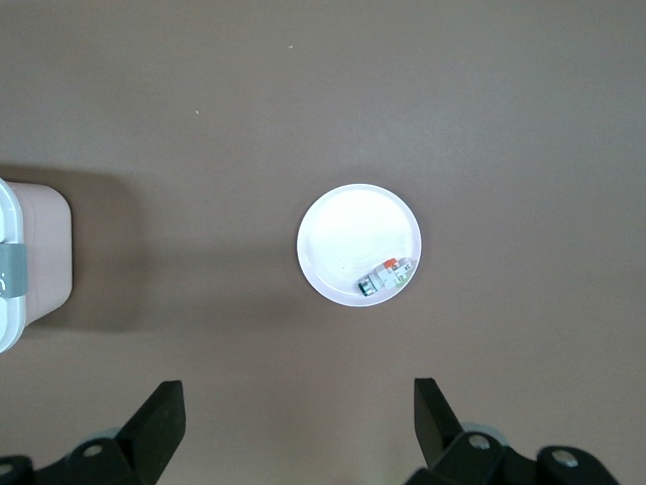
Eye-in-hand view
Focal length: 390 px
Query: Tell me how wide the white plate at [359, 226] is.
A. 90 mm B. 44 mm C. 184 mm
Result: C
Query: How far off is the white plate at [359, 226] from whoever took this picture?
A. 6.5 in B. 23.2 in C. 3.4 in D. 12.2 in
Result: B
